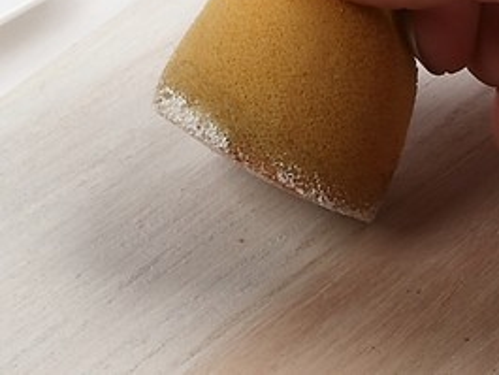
Please tell me the depth of the yellow sponge as seen from the camera. Report lengths in cm. No need to be exact. Reply in plain English.
Measured from the camera, the yellow sponge is 57 cm away.
Please tell me the depth of point x=364, y=59 as seen from the camera. Report lengths in cm. No need to be exact. Reply in plain English.
Measured from the camera, point x=364, y=59 is 57 cm away.
Please tell me the depth of point x=296, y=6 as seen from the camera. Report lengths in cm. No need to be exact. Reply in plain English.
Measured from the camera, point x=296, y=6 is 57 cm away.
Please tell me the depth of point x=130, y=164 as seen from the camera. Report lengths in cm. No need to be exact. Reply in plain English.
Measured from the camera, point x=130, y=164 is 60 cm away.
Please tell me the depth of point x=17, y=14 as seen from the camera. Report lengths in cm. No need to be exact. Reply in plain English.
Measured from the camera, point x=17, y=14 is 66 cm away.
